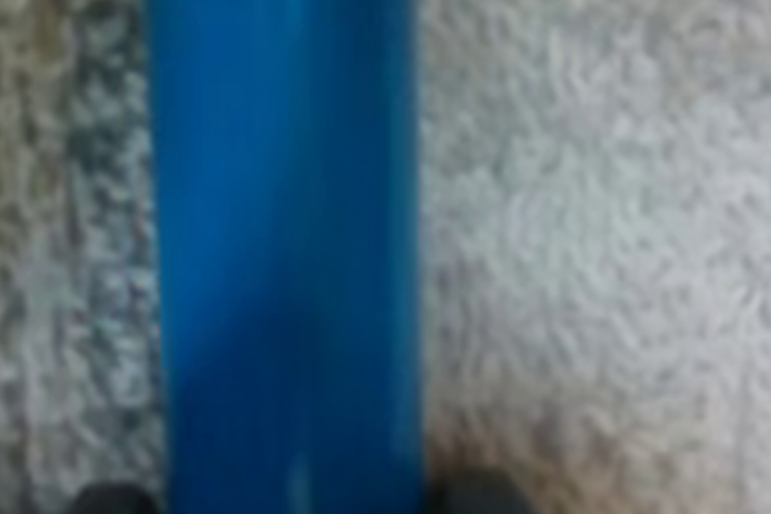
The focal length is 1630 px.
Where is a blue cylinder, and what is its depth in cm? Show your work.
Location: (285, 41)
Opposite edges: (162, 317), (416, 312)
Apparent span = √((416 − 162)² + (317 − 312)²) = 254 px
Real span ≈ 1.4 cm
Depth = focal length × real span / apparent span = 1630 × 1.4 / 254 = 9.0 cm
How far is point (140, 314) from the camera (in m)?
0.118
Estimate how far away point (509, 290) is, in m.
0.117
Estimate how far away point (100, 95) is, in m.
0.115
